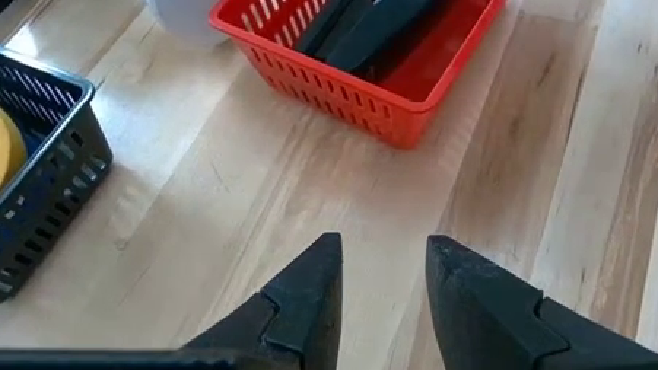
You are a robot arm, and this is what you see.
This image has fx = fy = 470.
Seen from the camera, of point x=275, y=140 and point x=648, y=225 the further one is point x=275, y=140.
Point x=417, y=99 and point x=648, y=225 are twelve centimetres apart.
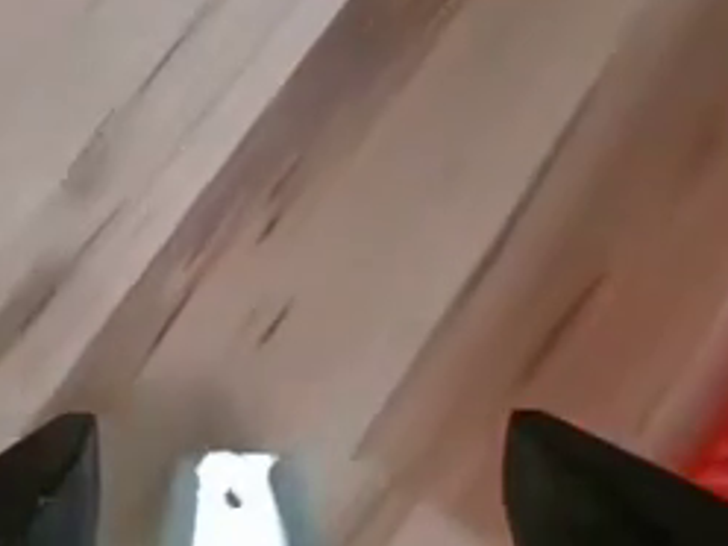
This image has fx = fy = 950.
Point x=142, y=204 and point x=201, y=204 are one centimetre apart.
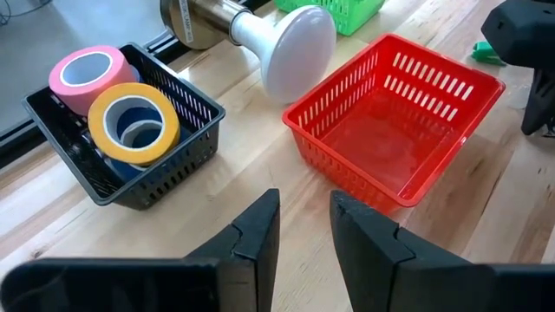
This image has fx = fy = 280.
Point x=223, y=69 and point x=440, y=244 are twenty-nine centimetres apart.
